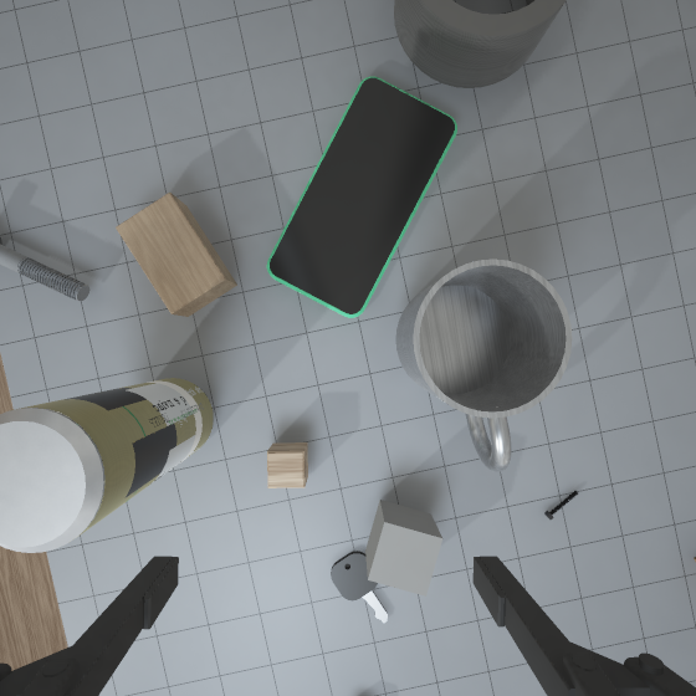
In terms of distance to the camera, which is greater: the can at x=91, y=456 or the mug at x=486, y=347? The mug
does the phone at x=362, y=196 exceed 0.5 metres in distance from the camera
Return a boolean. False
